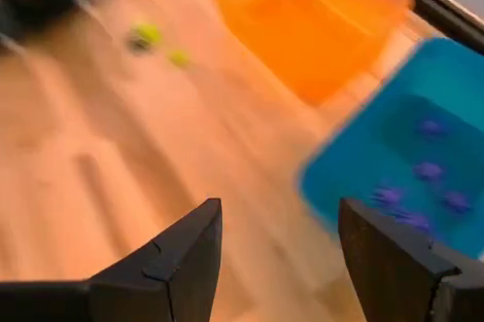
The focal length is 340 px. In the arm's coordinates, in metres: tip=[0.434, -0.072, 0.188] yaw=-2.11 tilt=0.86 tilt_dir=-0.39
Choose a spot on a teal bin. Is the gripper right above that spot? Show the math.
Teal bin: pixel (438, 155)
Spot straight below the gripper: (307, 283)
Gap right in the picture ~ 0.127 m
Gap up in the picture ~ 0.107 m
Picture right, in the arm's axes = (cos(yaw), sin(yaw)) = (cos(-2.11), sin(-2.11)) = (-0.513, -0.858)
Picture up, in the arm's axes = (-sin(yaw), cos(yaw)) = (0.858, -0.513)
Move = gap right * picture right + gap up * picture up = 0.127 * (-0.513, -0.858) + 0.107 * (0.858, -0.513) = (0.027, -0.164) m
Goal = tip + move = (0.434, -0.072) + (0.027, -0.164) = (0.461, -0.236) m
Distance to move = sqrt(0.027**2 + (-0.164)**2) = 0.166 m
Lined up (within 0.02 m)? 0.166 >= 0.02, so no
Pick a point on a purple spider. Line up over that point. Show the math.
Purple spider: pixel (454, 200)
Spot straight below the gripper: (307, 283)
Gap right in the picture ~ 0.131 m
Gap up in the picture ~ 0.064 m
Picture right, in the arm's axes = (cos(yaw), sin(yaw)) = (cos(-2.11), sin(-2.11)) = (-0.513, -0.858)
Picture up, in the arm's axes = (-sin(yaw), cos(yaw)) = (0.858, -0.513)
Move = gap right * picture right + gap up * picture up = 0.131 * (-0.513, -0.858) + 0.064 * (0.858, -0.513) = (-0.012, -0.145) m
Goal = tip + move = (0.434, -0.072) + (-0.012, -0.145) = (0.422, -0.217) m
Distance to move = sqrt((-0.012)**2 + (-0.145)**2) = 0.145 m
Lined up to begin with (within 0.02 m)? 0.145 >= 0.02, so no
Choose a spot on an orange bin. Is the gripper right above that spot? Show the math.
Orange bin: pixel (314, 19)
Spot straight below the gripper: (307, 283)
Gap right in the picture ~ 0.031 m
Gap up in the picture ~ 0.293 m
Picture right, in the arm's axes = (cos(yaw), sin(yaw)) = (cos(-2.11), sin(-2.11)) = (-0.513, -0.858)
Picture up, in the arm's axes = (-sin(yaw), cos(yaw)) = (0.858, -0.513)
Move = gap right * picture right + gap up * picture up = 0.031 * (-0.513, -0.858) + 0.293 * (0.858, -0.513) = (0.235, -0.177) m
Goal = tip + move = (0.434, -0.072) + (0.235, -0.177) = (0.669, -0.249) m
Distance to move = sqrt(0.235**2 + (-0.177)**2) = 0.294 m
Lined up (within 0.02 m)? 0.294 >= 0.02, so no
